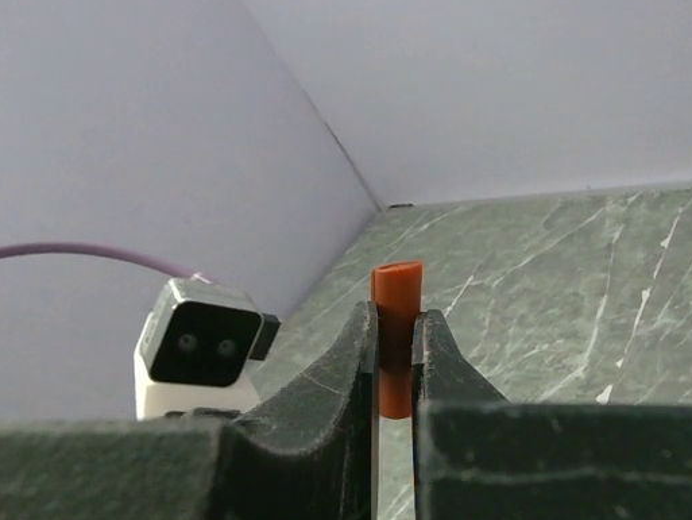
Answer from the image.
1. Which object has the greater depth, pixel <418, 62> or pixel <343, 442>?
Pixel <418, 62>
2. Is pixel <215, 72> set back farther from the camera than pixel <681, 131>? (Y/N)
Y
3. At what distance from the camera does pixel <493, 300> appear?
64.3 cm
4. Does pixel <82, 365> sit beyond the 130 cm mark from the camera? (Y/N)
N
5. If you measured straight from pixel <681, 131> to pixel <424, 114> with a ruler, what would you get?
33.9 cm
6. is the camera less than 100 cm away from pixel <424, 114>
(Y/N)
Y
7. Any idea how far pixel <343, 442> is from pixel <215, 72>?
81.3 cm
